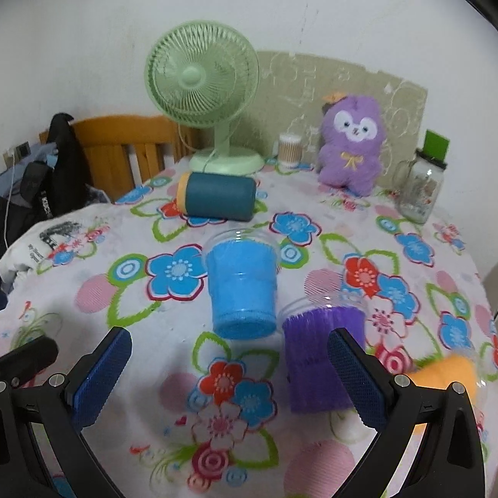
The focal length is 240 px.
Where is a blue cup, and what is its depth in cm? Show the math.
Location: (242, 260)
Opposite edges: (208, 284), (276, 284)
Size in the image = 276 − 208 = 68 px
Physical size ≈ 5.8 cm
Distance = focal length × physical size ÷ size in the image = 240 × 5.8 ÷ 68 = 20.5 cm
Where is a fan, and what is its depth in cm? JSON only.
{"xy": [202, 69], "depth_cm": 29.1}
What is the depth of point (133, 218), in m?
0.359
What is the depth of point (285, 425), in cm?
14.9
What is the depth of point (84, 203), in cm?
81.9
